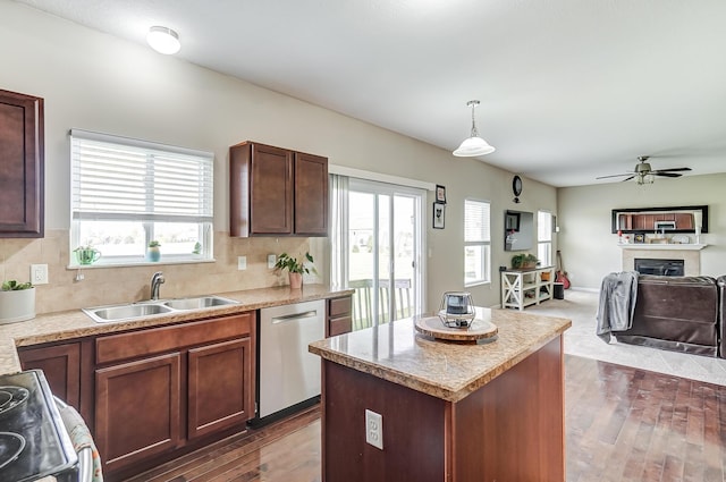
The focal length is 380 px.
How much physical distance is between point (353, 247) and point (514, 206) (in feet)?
15.5

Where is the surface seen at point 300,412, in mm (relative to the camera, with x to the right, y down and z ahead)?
(-486, 1322, 2900)

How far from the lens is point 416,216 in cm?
507

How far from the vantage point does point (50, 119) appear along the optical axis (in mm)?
2270

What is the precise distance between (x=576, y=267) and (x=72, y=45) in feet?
34.2

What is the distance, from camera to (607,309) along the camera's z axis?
15.3ft

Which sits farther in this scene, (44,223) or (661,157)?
(661,157)

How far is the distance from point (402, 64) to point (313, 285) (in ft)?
6.81

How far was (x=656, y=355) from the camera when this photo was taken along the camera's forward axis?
4.25 meters

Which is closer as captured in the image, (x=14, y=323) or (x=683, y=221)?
(x=14, y=323)

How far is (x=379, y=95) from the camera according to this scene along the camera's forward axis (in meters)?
3.52

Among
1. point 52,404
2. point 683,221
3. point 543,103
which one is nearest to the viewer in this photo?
point 52,404

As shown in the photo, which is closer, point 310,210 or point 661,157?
point 310,210

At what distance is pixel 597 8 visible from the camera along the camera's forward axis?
218cm

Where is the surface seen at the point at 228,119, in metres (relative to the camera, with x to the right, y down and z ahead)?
(-1.10, -0.99, 3.08)

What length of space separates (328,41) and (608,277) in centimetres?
431

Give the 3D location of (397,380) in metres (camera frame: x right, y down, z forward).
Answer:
(0.11, 0.46, 1.24)

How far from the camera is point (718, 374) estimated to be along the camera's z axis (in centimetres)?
365

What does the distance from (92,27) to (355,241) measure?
2761mm

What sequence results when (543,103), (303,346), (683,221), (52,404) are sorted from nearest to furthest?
(52,404) < (303,346) < (543,103) < (683,221)

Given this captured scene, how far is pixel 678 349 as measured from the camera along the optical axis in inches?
171

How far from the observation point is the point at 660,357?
4.18m

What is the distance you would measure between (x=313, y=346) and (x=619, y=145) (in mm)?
5757
